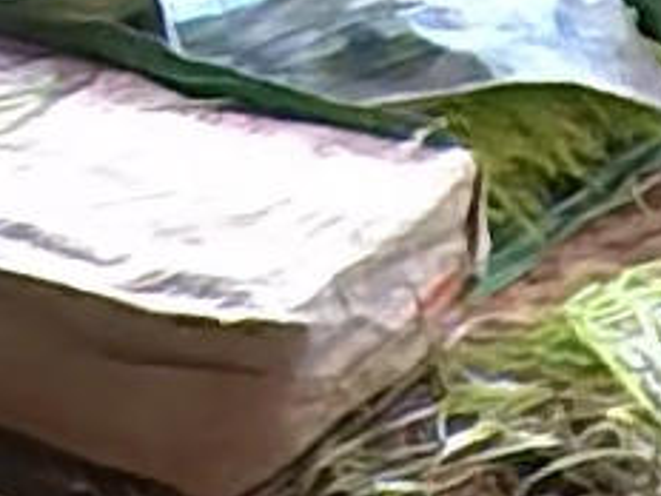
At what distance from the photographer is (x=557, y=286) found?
1.508 meters

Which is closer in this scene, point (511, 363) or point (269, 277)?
point (269, 277)

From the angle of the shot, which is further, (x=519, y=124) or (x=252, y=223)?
(x=519, y=124)

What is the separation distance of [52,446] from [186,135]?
1.059ft

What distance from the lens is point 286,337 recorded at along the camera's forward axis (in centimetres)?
114.6

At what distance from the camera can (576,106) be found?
65.45 inches

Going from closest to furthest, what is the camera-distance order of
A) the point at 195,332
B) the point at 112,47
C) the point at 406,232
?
1. the point at 195,332
2. the point at 406,232
3. the point at 112,47

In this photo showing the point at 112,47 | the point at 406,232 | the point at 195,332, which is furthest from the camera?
the point at 112,47

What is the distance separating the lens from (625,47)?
5.699 feet

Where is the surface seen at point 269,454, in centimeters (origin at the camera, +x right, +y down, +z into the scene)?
(-4.3, 14.4, 117.1)

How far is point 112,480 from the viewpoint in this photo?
47.10 inches

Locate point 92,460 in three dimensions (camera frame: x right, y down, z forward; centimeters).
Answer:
(-17.2, 15.3, 120.9)

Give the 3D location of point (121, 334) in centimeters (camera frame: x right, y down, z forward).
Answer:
(-14.8, 6.1, 117.3)

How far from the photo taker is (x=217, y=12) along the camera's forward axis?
5.325 ft

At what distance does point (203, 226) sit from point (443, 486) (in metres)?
0.262

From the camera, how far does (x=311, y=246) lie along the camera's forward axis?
1224 millimetres

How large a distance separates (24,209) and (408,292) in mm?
301

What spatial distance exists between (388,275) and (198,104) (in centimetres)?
32.1

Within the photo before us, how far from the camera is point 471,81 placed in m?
1.560

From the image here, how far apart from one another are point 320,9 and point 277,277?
1.567 feet

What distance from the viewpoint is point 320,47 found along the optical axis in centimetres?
158.3

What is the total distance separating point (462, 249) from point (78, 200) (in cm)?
31.2

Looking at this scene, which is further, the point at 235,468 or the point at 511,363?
the point at 511,363
